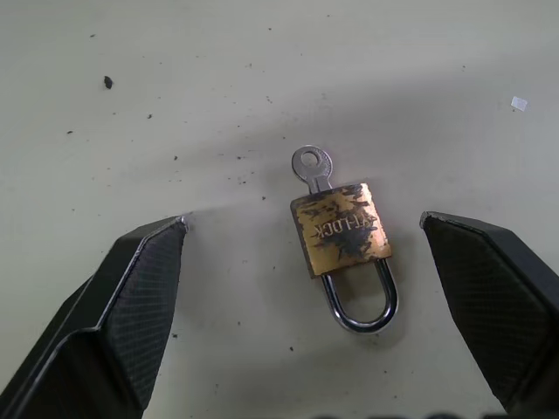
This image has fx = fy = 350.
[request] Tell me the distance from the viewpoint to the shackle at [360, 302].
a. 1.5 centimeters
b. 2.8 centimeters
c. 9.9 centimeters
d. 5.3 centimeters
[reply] c. 9.9 centimeters
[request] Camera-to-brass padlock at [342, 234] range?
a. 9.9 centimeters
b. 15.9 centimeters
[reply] a. 9.9 centimeters
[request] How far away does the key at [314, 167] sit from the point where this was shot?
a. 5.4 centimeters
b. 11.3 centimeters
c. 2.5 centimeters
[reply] b. 11.3 centimeters
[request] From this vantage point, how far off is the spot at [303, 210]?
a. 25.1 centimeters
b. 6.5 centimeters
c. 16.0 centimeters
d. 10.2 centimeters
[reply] d. 10.2 centimeters
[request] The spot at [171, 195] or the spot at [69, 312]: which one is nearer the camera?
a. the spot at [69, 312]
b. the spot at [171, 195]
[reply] a. the spot at [69, 312]
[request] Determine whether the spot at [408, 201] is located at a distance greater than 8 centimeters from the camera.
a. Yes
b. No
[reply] a. Yes
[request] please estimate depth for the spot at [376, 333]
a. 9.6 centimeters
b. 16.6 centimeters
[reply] a. 9.6 centimeters
